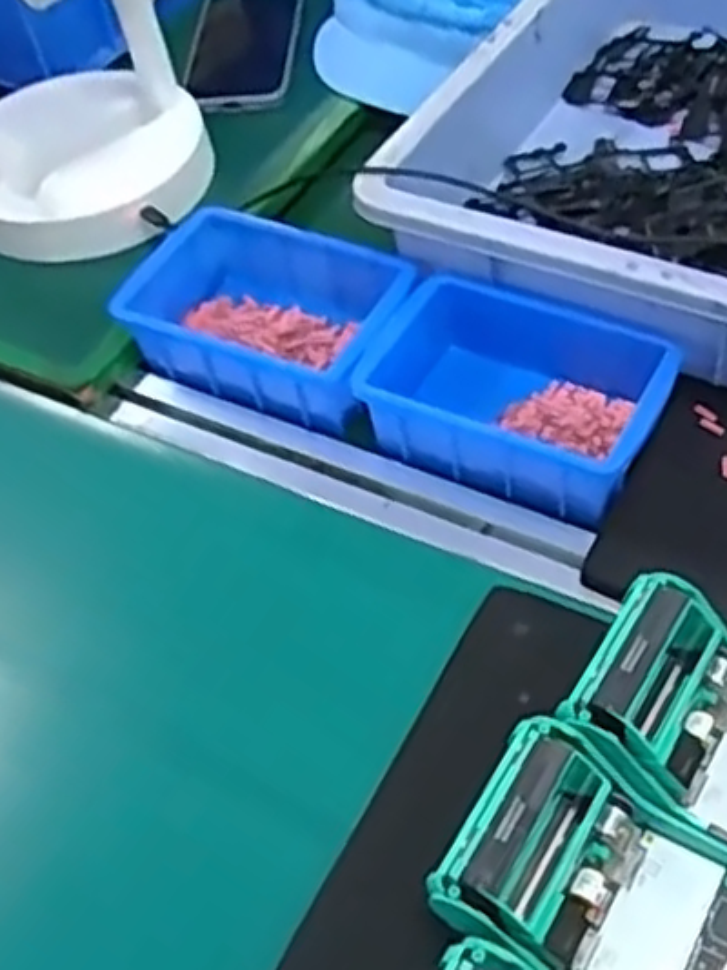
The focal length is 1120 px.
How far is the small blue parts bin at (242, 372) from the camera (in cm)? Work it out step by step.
Opposite edges: (130, 273), (363, 353)
Real size ≈ 14.0 cm
Size in the image = √((363 − 130)² + (353 − 273)²) = 246 px
Depth = focal length × real size ÷ size in the image = 1120 × 14.0 ÷ 246 = 63.7 cm
